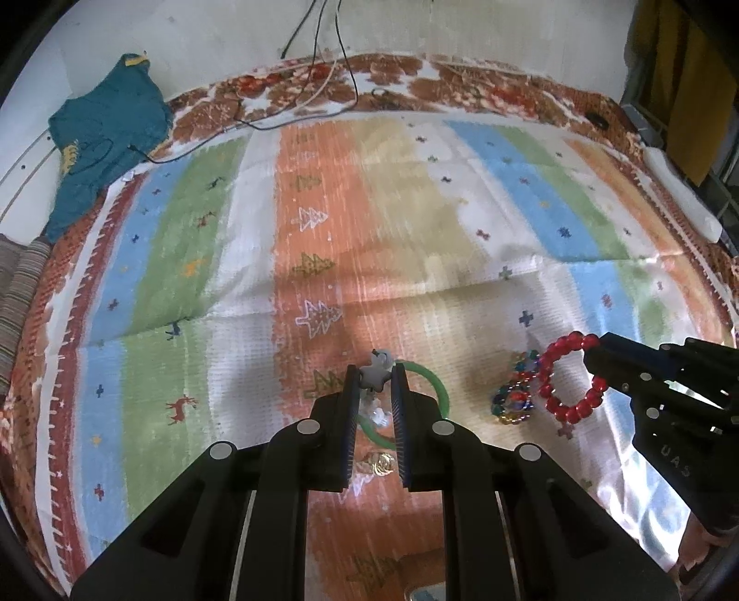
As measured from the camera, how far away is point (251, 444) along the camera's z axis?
180 millimetres

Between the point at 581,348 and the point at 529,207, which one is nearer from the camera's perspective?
the point at 581,348

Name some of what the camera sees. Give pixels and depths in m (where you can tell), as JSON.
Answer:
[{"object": "teal garment", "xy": [106, 134]}, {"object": "pale bead bracelet", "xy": [374, 370]}, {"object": "multicoloured bead bracelet", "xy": [514, 393]}, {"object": "striped cloth", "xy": [324, 185], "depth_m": 0.334}]

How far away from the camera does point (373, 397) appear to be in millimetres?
120

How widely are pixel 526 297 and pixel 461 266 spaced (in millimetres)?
74

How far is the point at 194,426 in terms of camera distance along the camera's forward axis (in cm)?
18.2

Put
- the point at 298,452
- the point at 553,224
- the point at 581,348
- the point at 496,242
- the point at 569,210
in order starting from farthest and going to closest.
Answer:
the point at 569,210 > the point at 553,224 > the point at 496,242 > the point at 581,348 > the point at 298,452

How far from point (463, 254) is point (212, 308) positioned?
0.836ft

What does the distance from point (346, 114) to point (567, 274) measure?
0.47 meters

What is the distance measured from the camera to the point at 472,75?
0.56m

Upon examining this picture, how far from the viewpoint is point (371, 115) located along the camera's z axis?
0.46 metres

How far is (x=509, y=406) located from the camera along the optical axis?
8.07 inches

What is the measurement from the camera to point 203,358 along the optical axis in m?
0.21

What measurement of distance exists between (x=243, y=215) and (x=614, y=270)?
493 mm

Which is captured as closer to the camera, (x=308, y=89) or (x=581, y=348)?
(x=581, y=348)

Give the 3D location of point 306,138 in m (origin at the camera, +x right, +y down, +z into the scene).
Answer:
(-0.112, -0.273, 0.399)

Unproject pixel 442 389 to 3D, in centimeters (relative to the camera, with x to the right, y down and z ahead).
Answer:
(5.3, 6.6, 21.3)

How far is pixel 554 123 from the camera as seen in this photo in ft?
1.79
